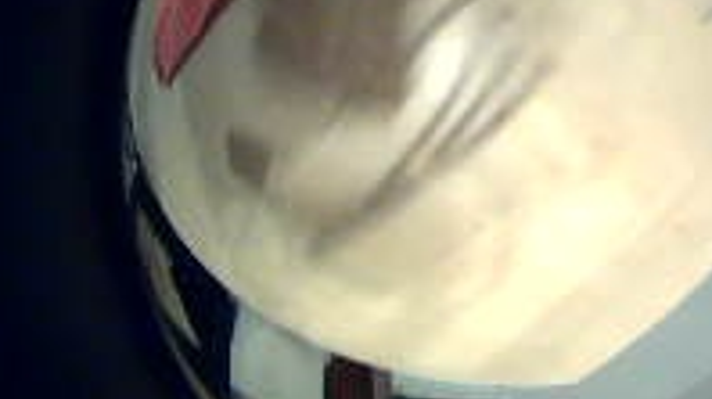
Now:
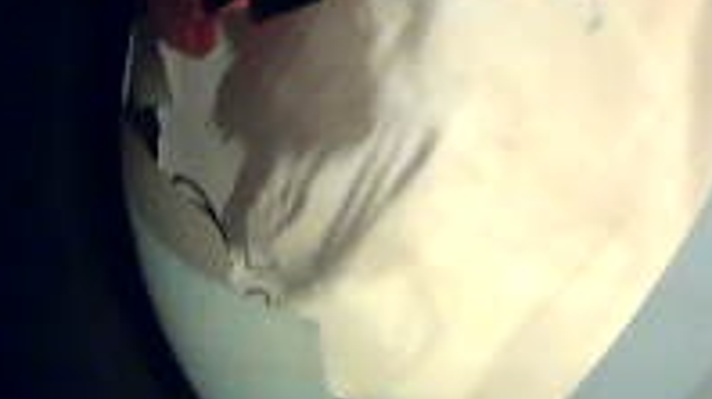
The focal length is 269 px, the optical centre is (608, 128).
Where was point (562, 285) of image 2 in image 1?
[612, 271]
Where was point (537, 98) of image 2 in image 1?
[631, 75]
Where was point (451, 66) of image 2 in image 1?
[542, 25]
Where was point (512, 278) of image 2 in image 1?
[565, 259]
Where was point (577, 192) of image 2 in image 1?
[650, 181]
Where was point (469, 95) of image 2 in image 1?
[558, 61]
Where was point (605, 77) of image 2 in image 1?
[705, 61]
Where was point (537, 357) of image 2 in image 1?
[567, 333]
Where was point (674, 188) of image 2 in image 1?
out of view
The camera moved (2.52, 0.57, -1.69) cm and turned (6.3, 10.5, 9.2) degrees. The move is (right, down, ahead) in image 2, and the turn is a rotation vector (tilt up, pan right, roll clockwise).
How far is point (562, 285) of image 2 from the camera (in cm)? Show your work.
Match in image 1: (612, 271)
Lens distortion: too large to triangulate
Depth ≈ 20.1 cm
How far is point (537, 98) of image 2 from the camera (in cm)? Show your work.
Match in image 1: (631, 75)
Lens distortion: small
With the camera's turn undone = (631, 75) rotated by (-6.3, -10.5, -9.2) degrees = (575, 106)
Shift in x = 575 − 537 = 38 px
Pixels from centre = 575 − 608 = -33 px
Depth = (focal length × move right − pixels from centre × move ahead) / shift = (269 × 2.52 − (-33) × (-1.69)) / 38 = (677.88 − 55.77) / 38 = 622.11 / 38 = 16.4 cm
